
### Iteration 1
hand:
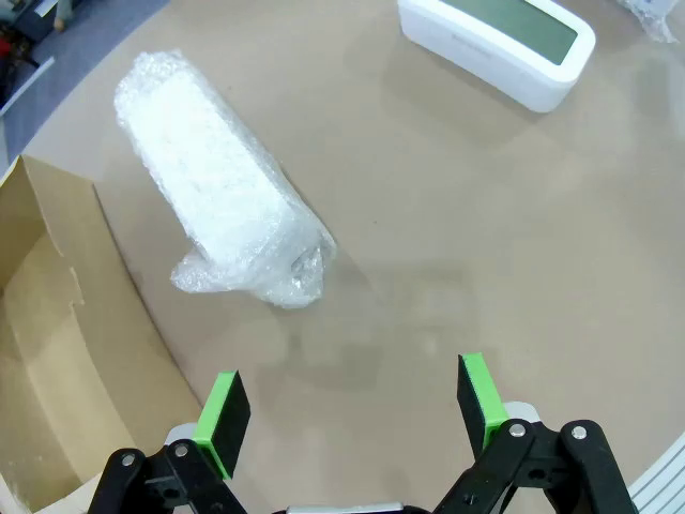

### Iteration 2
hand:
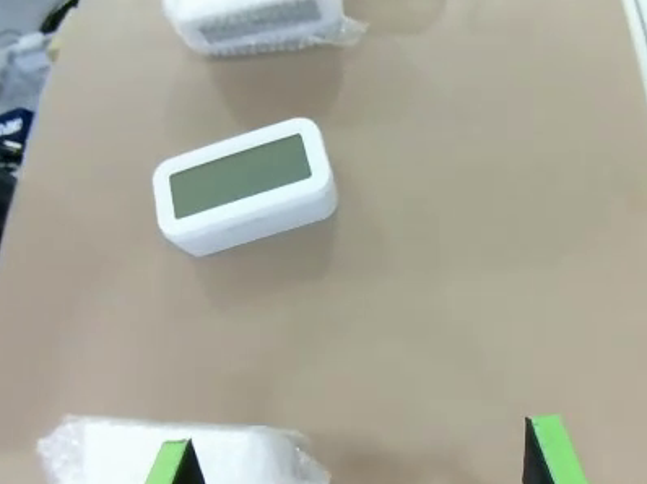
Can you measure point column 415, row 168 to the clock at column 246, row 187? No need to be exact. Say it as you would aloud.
Fourteen centimetres.
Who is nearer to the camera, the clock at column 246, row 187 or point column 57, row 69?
The clock at column 246, row 187.
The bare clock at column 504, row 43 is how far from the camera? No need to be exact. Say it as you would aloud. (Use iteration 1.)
Twenty centimetres.
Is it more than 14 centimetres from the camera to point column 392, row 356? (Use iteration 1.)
Yes.
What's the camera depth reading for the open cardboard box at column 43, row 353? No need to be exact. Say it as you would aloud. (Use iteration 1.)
Twenty-nine centimetres.
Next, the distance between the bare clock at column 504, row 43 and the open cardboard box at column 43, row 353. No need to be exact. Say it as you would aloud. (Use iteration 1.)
Forty-six centimetres.
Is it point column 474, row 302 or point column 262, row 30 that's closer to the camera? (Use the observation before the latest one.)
Point column 474, row 302.
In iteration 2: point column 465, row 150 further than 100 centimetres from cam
No.
